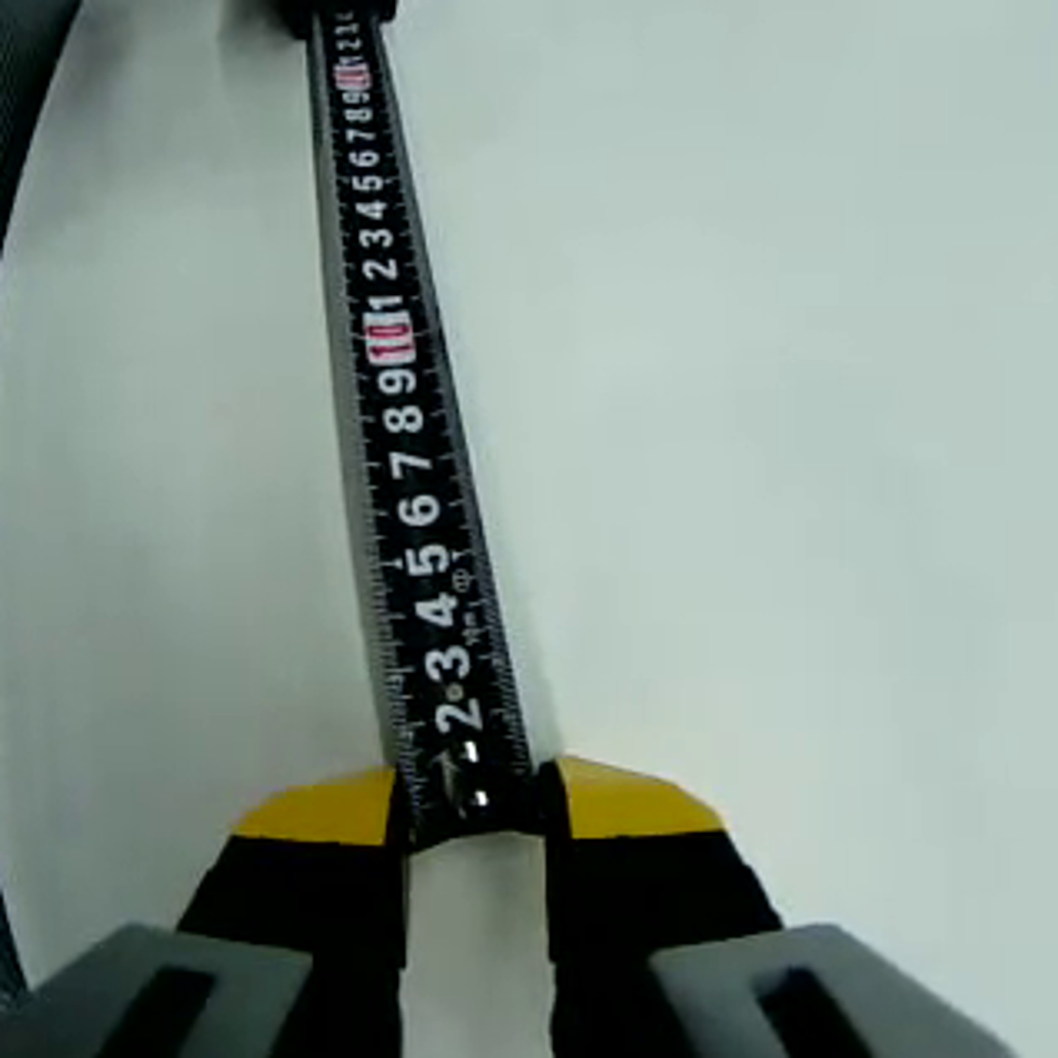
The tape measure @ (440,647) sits 12 centimetres from the camera.
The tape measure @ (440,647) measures 2 centimetres across.
